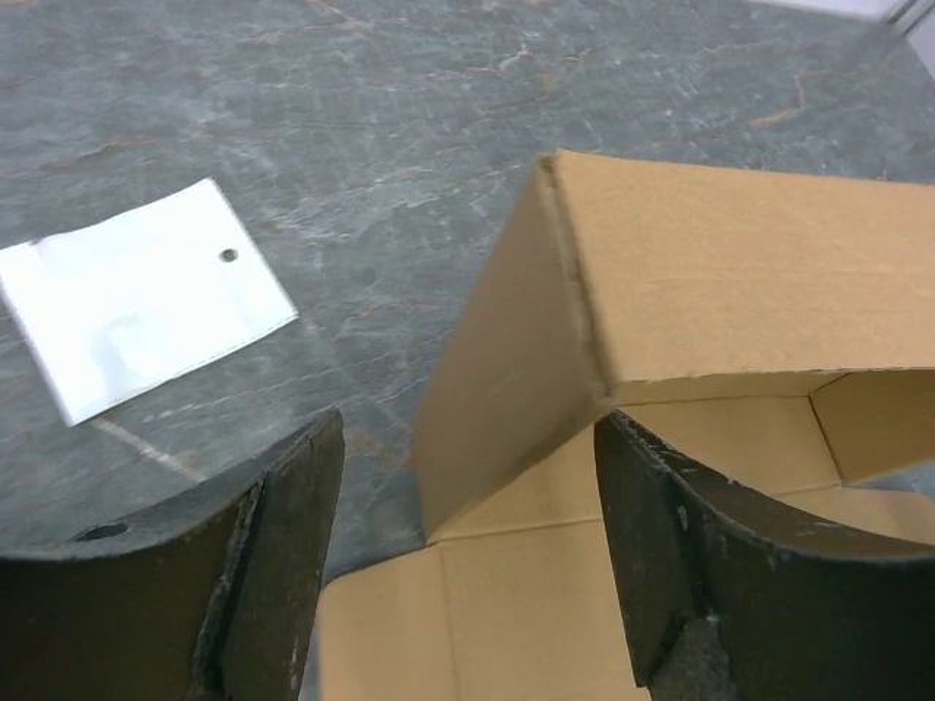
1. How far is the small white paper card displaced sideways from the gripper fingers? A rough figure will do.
left 6 inches
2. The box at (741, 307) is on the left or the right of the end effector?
right
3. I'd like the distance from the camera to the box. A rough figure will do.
5 inches
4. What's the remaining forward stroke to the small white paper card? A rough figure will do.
4 inches
